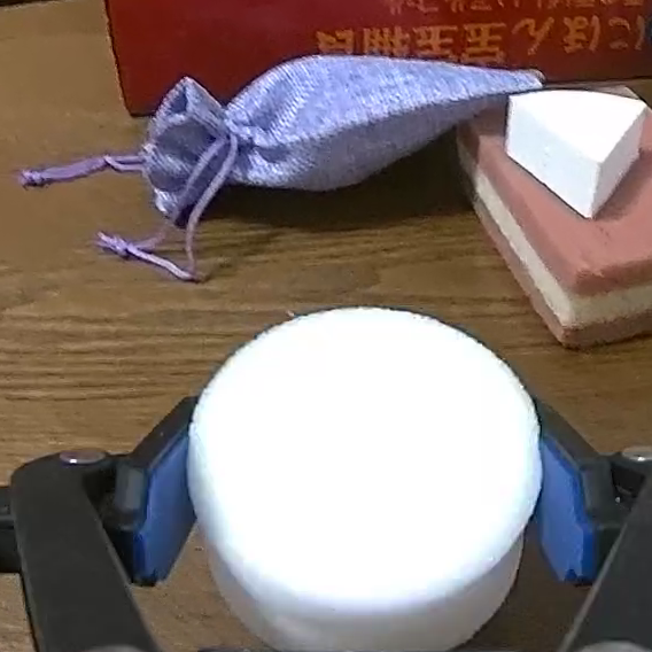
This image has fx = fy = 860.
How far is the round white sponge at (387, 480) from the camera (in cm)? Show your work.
True size ≈ 5.3 cm
Opposite edges: (188, 480), (542, 480)
Apparent size = 542 - 188 = 354 px
Distance = focal length * true size / apparent size = 860 * 5.3 / 354 = 12.9 cm
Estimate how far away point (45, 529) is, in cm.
8.4
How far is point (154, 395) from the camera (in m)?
0.234
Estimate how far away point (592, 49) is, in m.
0.387
